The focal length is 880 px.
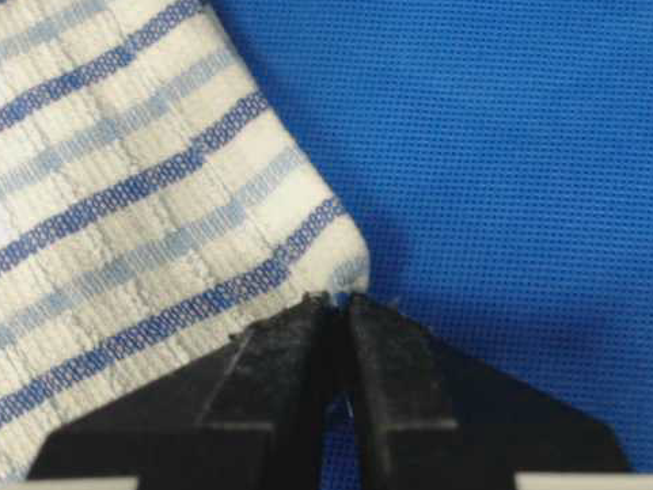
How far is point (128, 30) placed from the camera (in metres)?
0.179

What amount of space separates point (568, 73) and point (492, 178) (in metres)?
0.027

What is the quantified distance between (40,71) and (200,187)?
0.136ft

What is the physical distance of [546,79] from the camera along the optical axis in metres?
0.178

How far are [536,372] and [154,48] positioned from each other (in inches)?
3.86

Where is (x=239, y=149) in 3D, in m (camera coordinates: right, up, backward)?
(-0.018, 0.019, -0.183)

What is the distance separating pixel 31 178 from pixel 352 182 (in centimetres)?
6.5

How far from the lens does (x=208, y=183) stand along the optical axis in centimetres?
18.2

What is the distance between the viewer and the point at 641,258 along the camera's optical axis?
16.8 centimetres

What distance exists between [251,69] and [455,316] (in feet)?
0.217

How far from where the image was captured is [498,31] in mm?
182

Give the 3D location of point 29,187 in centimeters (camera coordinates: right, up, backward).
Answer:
(-6.0, 1.1, -18.1)

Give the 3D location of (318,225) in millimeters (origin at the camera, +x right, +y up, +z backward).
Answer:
(-2, 4, -177)

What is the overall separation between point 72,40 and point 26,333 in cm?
5.9

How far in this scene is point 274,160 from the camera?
0.181 m

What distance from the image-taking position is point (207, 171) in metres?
0.182

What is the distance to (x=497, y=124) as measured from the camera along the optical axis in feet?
0.580

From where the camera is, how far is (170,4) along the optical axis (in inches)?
7.00
